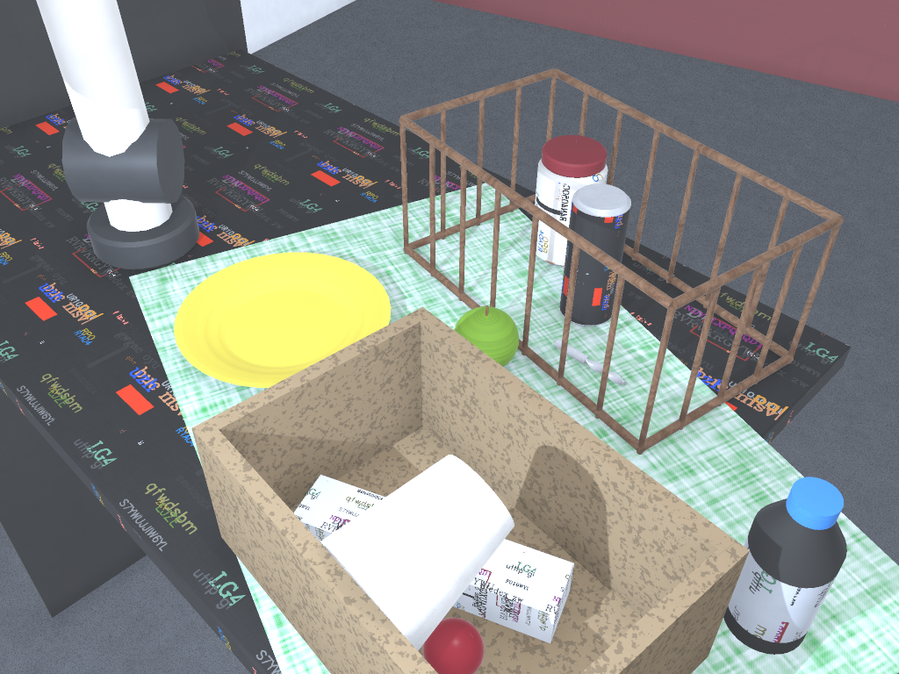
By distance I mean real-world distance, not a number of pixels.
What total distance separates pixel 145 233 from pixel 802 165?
2.654 m

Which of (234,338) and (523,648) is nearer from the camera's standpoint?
(523,648)

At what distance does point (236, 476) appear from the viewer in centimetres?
54.1

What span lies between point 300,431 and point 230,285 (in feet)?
0.953

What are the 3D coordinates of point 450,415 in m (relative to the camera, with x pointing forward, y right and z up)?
(0.687, 0.001, -0.063)

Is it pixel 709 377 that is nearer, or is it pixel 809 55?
pixel 709 377

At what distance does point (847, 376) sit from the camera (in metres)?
2.176

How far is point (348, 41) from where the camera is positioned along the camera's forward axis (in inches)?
149.99

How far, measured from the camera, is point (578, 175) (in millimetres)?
843

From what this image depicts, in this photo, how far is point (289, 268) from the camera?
89.1 cm

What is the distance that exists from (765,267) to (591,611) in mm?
366

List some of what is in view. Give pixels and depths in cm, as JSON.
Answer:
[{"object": "cup", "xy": [423, 545], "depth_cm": 46.9}, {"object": "bottle", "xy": [787, 568], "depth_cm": 52.4}]

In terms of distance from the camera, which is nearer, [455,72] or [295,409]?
[295,409]

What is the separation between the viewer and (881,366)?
2.207 m

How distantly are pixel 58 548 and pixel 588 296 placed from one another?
1217 millimetres

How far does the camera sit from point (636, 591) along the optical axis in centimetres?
58.9

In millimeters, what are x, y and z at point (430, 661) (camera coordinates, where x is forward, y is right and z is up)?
(544, -12, -206)

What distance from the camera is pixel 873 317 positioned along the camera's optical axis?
2.359m
